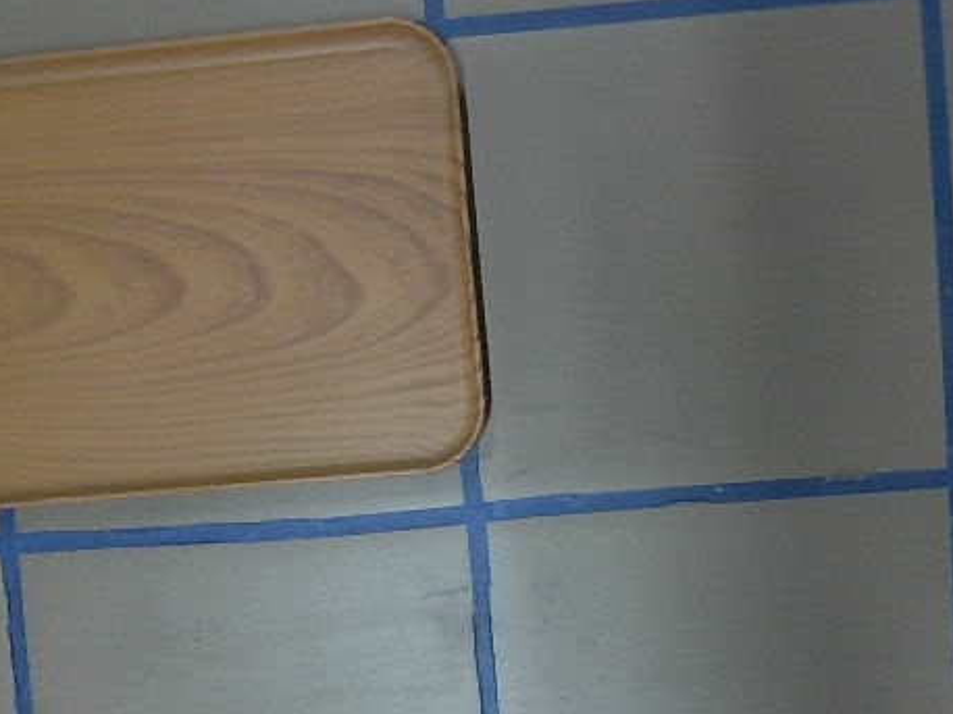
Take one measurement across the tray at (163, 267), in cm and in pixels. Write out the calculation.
Physical size ≈ 22.1 cm
Opposite edges: (149, 47), (187, 485)
Size in pixels = √((187 - 149)² + (485 - 47)²) = 440 px
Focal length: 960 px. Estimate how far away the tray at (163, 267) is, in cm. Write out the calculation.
Depth = focal length × physical size / size in pixels = 960 × 22.1 / 440 = 48.2 cm
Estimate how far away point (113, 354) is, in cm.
49.1
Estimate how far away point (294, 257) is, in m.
0.485
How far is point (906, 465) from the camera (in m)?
0.482
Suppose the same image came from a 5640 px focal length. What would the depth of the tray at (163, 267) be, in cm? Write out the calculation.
Depth = focal length × physical size / size in pixels = 5640 × 22.1 / 440 = 283.3 cm
